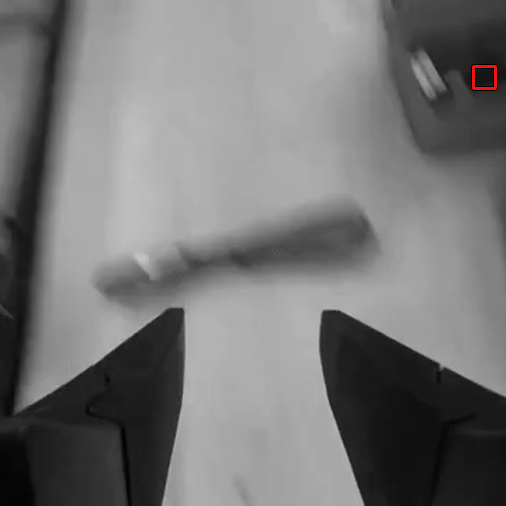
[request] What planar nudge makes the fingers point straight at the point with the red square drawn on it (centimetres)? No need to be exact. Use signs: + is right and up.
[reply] (14, 6)
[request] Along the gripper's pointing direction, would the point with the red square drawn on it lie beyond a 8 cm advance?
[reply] yes
